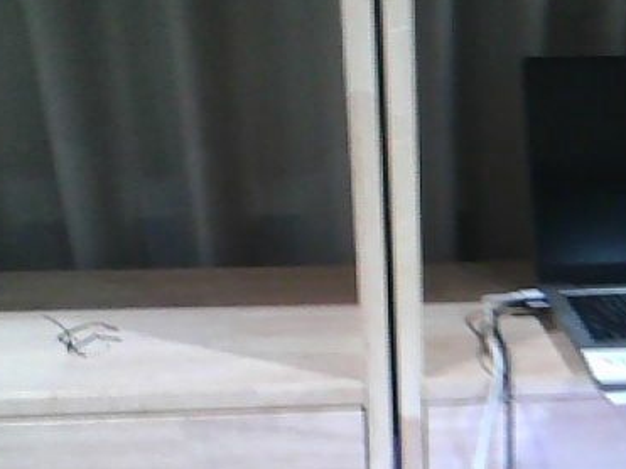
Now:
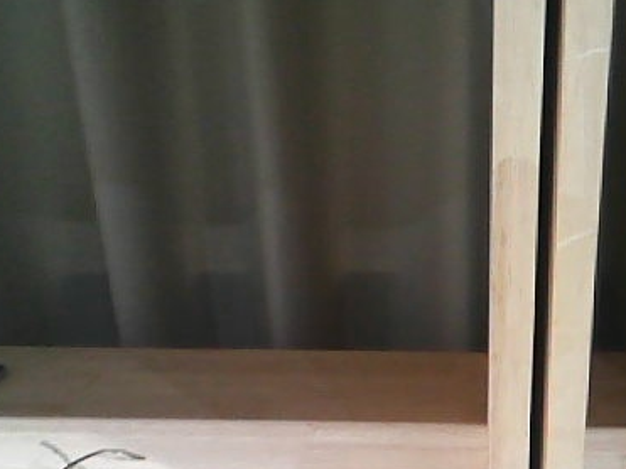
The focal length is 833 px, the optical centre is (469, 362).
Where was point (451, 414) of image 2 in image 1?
[339, 299]
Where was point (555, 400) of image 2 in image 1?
[398, 247]
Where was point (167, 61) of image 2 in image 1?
[110, 47]
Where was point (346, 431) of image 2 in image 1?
[266, 311]
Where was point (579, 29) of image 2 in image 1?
[393, 15]
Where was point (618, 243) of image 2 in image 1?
[468, 184]
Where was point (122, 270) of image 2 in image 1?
[76, 214]
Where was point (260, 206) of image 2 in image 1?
[188, 160]
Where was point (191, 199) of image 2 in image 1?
[131, 156]
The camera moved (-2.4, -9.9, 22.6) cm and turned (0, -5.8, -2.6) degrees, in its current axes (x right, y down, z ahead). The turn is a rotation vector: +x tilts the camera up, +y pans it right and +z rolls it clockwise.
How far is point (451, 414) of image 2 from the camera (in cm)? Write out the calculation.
In image 1: (339, 299)
Lens distortion: small
Corrected for the turn = (339, 299) rotated by (0, 5.8, 2.6) degrees = (427, 296)
Parallax in y = 296 − 414 = -118 px
Pixels from centre = 296 − 362 = -66 px
Depth = (focal length × move down − pixels from centre × move ahead) / parallax = (833 × (-9.9) − (-66) × 22.6) / (-118) = (-8246.7 − (-1491.6)) / (-118) = -6755.1 / (-118) = 57.2 cm
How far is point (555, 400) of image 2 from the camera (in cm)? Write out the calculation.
In image 1: (398, 247)
Lens distortion: small
Corrected for the turn = (398, 247) rotated by (0, 5.8, 2.6) degrees = (488, 246)
Parallax in y = 246 − 400 = -154 px
Pixels from centre = 246 − 362 = -116 px
Depth = (focal length × move down − pixels from centre × move ahead) / parallax = (833 × (-9.9) − (-116) × 22.6) / (-154) = (-8246.7 − (-2621.6)) / (-154) = -5625.1 / (-154) = 36.5 cm
